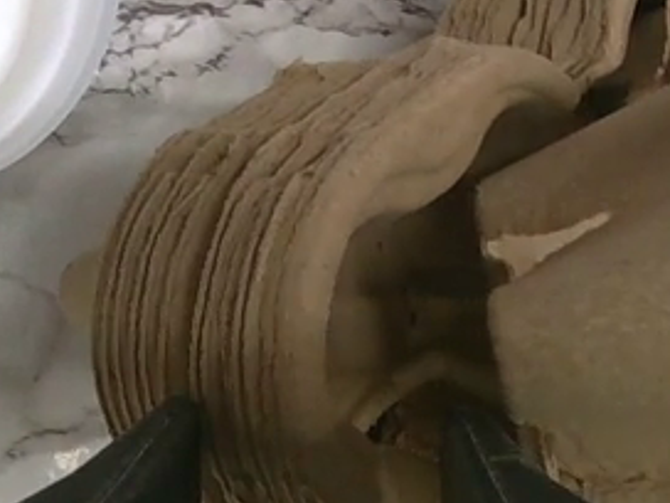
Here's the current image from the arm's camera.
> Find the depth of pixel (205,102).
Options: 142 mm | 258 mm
258 mm
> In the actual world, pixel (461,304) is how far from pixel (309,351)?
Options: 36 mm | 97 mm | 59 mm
36 mm
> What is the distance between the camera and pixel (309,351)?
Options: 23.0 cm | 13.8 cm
13.8 cm
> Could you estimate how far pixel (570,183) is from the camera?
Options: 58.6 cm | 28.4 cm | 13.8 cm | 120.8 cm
13.8 cm
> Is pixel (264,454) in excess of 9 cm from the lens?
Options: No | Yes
Yes
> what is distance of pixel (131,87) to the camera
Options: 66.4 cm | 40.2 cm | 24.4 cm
24.4 cm
